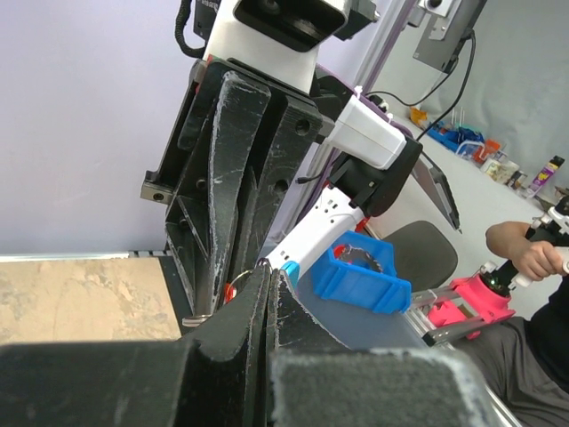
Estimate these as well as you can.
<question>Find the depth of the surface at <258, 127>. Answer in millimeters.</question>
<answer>181</answer>
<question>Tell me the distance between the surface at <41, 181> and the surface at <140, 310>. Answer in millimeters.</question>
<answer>272</answer>
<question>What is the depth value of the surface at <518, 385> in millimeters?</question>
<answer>902</answer>
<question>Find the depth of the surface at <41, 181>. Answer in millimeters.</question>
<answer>573</answer>
